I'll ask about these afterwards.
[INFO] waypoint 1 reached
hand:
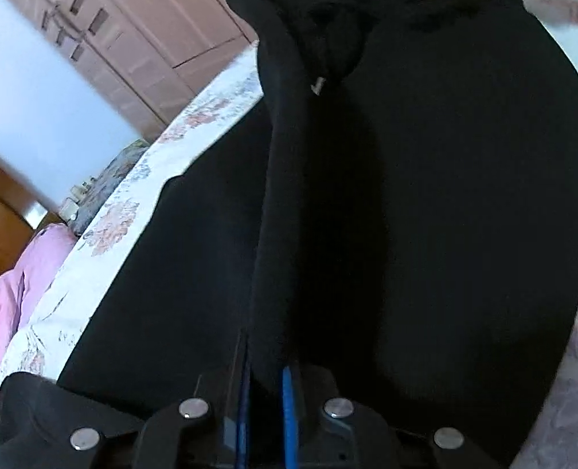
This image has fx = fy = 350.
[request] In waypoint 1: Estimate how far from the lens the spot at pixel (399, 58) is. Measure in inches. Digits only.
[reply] 9.1
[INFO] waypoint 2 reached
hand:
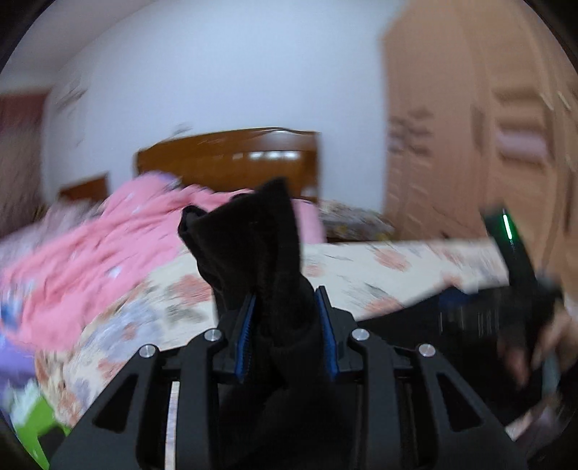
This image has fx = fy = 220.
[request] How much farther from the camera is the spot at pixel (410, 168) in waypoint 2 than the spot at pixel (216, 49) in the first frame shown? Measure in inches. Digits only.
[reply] 16.8
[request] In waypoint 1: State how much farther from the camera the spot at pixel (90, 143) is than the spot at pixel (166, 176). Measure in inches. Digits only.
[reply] 43.1
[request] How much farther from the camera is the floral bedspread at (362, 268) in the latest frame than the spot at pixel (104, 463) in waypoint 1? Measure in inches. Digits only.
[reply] 17.0
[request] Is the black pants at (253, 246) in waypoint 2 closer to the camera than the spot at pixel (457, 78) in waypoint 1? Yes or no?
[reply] Yes.
